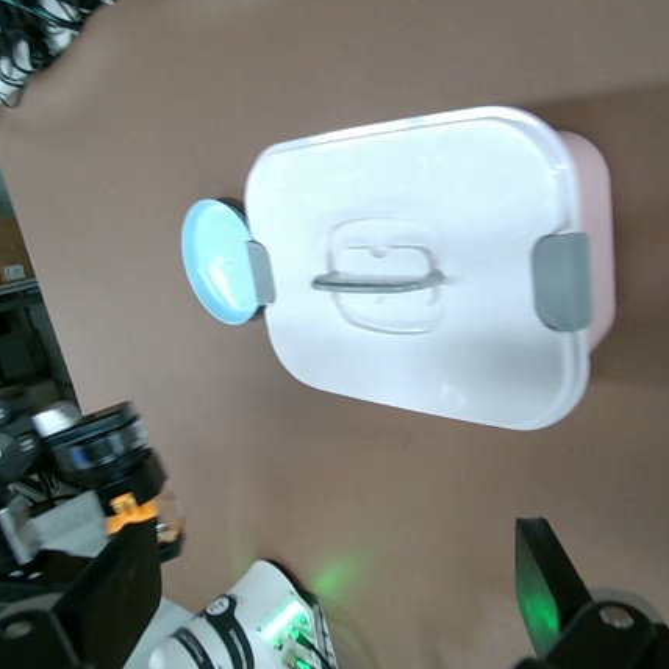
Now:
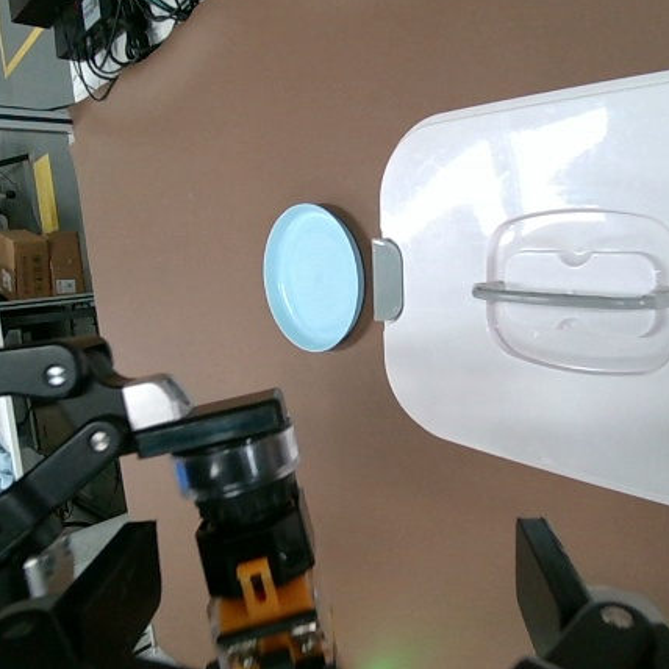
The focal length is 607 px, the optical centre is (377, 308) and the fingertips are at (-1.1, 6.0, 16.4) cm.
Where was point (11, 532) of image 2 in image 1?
out of view
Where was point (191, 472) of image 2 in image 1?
[83, 453]
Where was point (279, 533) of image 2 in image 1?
[135, 479]
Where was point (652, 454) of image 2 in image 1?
[443, 386]
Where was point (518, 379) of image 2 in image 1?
[357, 341]
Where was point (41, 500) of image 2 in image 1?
[2, 478]
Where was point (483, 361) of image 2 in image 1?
[334, 330]
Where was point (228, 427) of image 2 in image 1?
[98, 427]
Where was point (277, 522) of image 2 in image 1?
[134, 473]
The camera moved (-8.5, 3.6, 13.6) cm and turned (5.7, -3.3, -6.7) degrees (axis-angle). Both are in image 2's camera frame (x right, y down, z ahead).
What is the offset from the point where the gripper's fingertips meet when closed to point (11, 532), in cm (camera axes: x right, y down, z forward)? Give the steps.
In image 1: out of view, so can't triangulate
Depth ≈ 18.5 cm
Right of the camera ≈ -11.3 cm
Down from the camera ≈ 6.9 cm
From the fingertips = (right, down, depth) - fingertips = (-11.3, 6.9, 18.5) - (-1.1, 6.0, 16.4) = (-10.2, 0.9, 2.1) cm
Between the fingers? no
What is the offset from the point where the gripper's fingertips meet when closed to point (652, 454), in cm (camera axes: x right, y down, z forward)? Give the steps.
In image 1: (443, 386)
Lens distortion: small
Without the rotation = (443, 386) rotated by (-5.7, 3.3, 6.7) degrees = (467, 459)
Parallax in x = 467 - 652 = -185 px
Pixels from centre = 467 - 377 = 90 px
Depth = (focal length * move right - pixels from centre * move ahead) / parallax = (607 * (-8.5) - 90 * 13.6) / (-185) = (-5159.5 - 1224) / (-185) = -6383.5 / (-185) = 34.5 cm
Right of the camera ≈ 15.8 cm
Down from the camera ≈ 8.3 cm
From the fingertips = (right, down, depth) - fingertips = (15.8, 8.3, 34.5) - (-1.1, 6.0, 16.4) = (16.9, 2.3, 18.1) cm
Between the fingers? no
